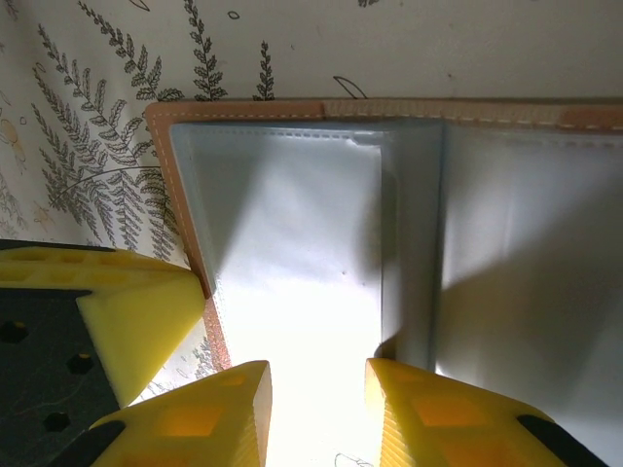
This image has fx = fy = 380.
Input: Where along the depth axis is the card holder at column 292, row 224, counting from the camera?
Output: About 3.4 in
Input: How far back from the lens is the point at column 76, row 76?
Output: About 5.0 in
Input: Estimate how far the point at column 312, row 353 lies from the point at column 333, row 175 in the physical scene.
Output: About 2.2 in
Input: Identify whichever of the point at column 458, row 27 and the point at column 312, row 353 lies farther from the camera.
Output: The point at column 312, row 353
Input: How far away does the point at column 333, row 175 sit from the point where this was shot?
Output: About 2.9 in
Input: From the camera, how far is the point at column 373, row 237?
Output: About 3.0 in
